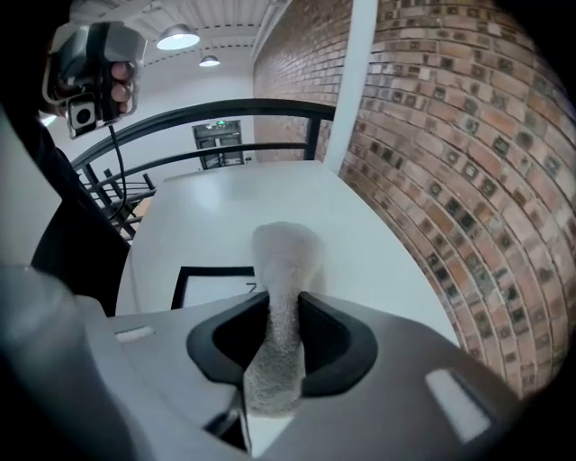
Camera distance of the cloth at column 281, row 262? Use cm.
About 11.5 centimeters
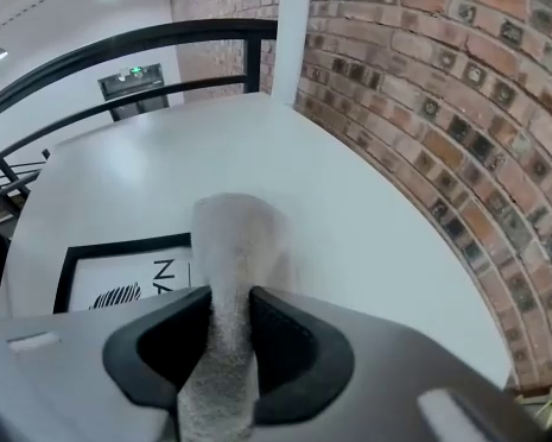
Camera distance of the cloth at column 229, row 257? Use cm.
About 11.0 centimeters
